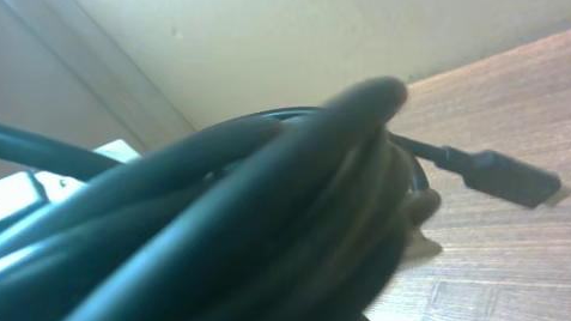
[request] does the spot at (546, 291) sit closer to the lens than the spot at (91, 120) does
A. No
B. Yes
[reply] B. Yes
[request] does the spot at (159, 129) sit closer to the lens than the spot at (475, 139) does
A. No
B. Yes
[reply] A. No
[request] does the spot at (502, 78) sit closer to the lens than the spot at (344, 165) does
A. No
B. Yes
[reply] A. No
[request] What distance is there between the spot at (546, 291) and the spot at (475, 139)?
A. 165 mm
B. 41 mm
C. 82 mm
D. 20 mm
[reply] A. 165 mm
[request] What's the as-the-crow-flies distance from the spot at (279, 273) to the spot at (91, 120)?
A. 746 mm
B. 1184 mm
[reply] A. 746 mm
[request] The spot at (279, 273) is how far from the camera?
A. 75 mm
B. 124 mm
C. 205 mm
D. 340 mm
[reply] A. 75 mm
